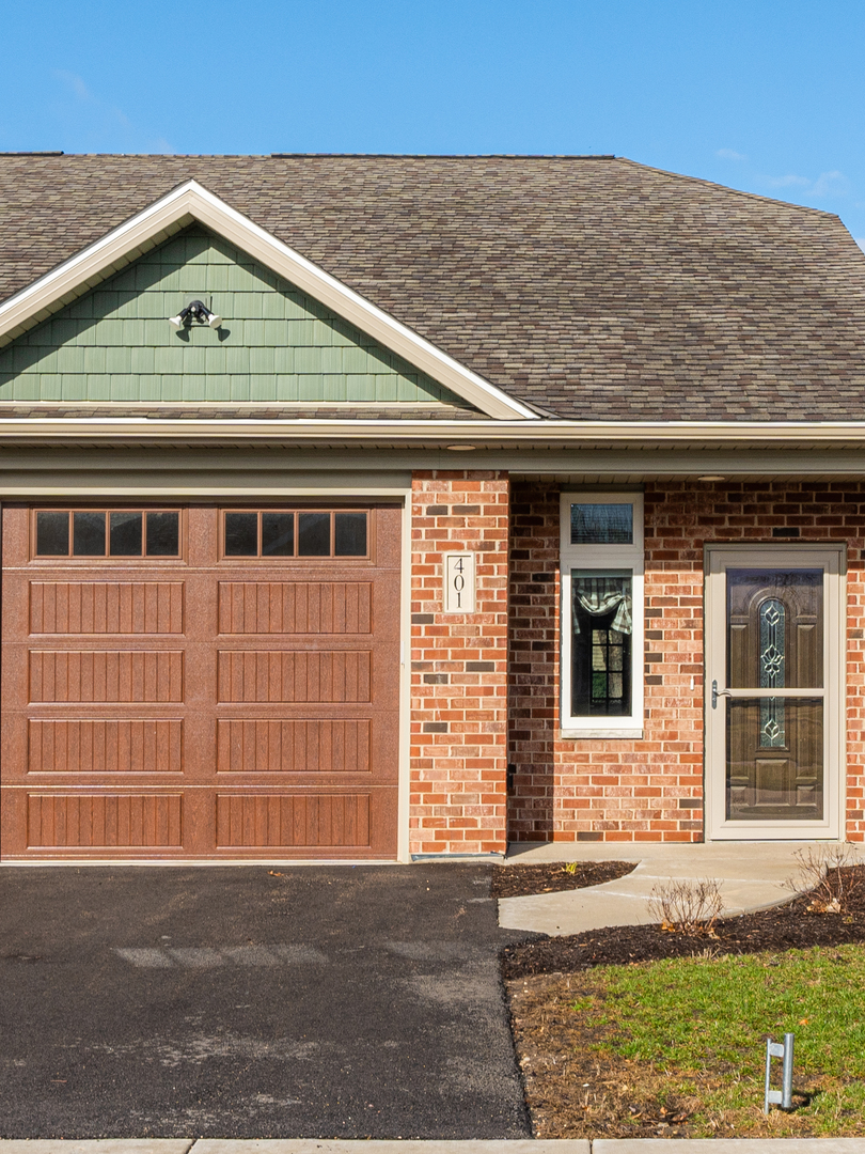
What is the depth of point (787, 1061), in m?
4.67
